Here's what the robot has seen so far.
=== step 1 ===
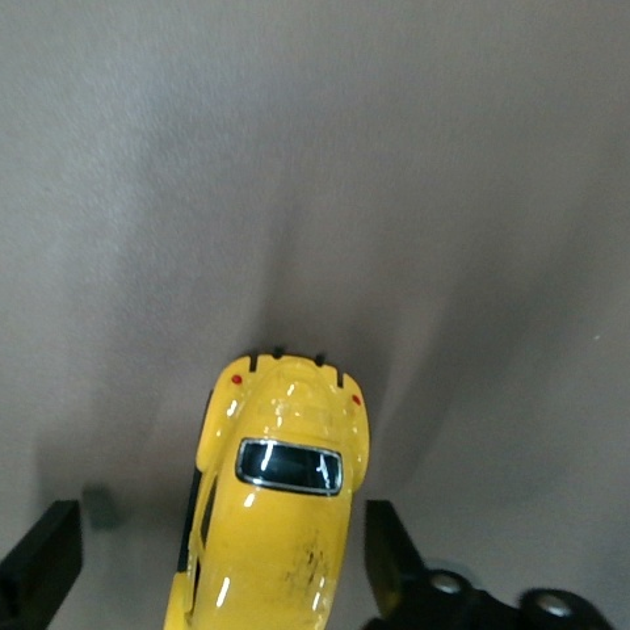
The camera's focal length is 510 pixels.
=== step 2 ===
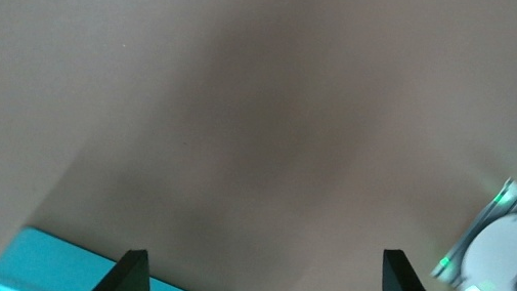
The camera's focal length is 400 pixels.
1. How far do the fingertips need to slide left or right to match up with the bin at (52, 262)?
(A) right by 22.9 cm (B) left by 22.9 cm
(B) left by 22.9 cm
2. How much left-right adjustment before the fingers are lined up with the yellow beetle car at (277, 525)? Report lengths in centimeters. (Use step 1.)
Right by 1.5 cm.
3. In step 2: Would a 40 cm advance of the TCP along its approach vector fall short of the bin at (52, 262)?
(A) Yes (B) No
(B) No
